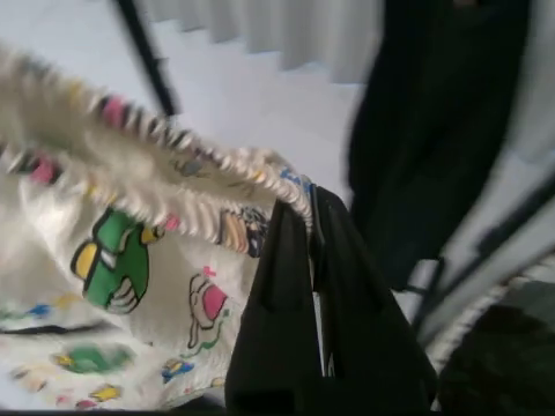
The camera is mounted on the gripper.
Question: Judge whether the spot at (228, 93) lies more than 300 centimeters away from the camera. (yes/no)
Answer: No.

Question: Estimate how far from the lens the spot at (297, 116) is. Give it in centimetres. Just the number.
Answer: 143

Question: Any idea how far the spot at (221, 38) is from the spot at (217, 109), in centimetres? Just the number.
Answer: 40

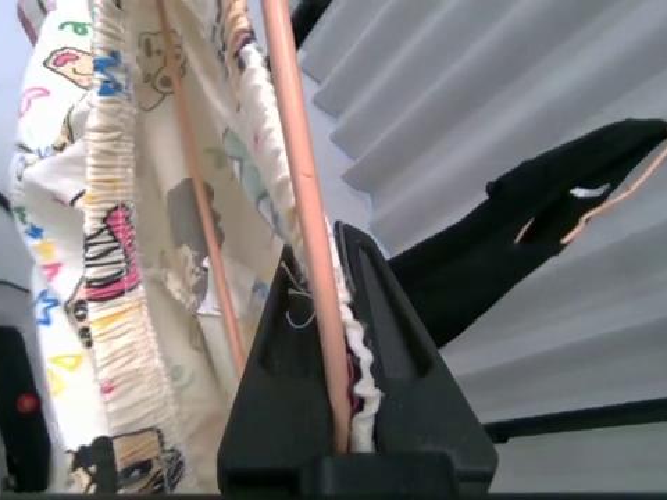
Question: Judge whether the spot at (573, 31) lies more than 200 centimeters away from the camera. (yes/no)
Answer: No.

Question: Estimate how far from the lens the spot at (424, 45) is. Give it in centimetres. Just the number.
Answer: 145

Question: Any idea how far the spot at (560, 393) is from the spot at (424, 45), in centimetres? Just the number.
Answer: 110

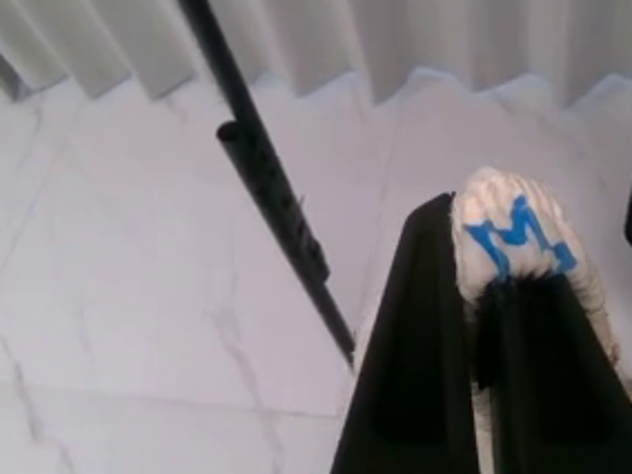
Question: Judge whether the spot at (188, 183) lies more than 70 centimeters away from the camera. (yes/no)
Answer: Yes.

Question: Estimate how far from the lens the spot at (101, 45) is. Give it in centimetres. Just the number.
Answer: 171

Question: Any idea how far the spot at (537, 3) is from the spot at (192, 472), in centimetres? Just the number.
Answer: 107

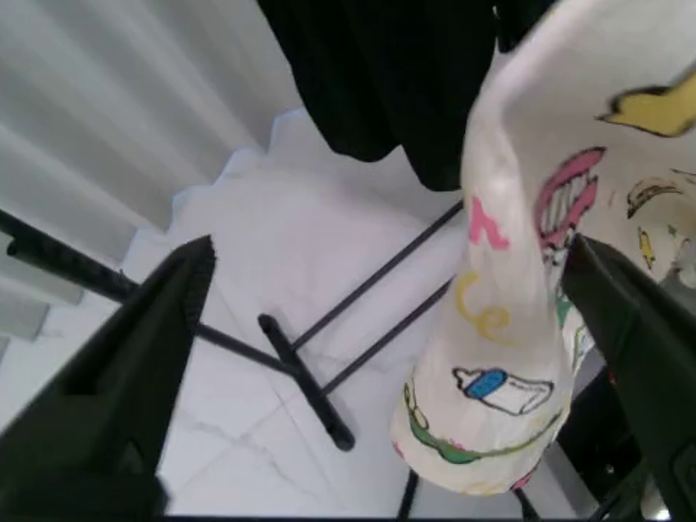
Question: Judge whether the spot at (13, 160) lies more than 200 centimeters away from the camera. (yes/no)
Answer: No.

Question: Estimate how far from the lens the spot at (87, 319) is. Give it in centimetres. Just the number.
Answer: 145

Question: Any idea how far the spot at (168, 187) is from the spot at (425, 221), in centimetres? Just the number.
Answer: 85

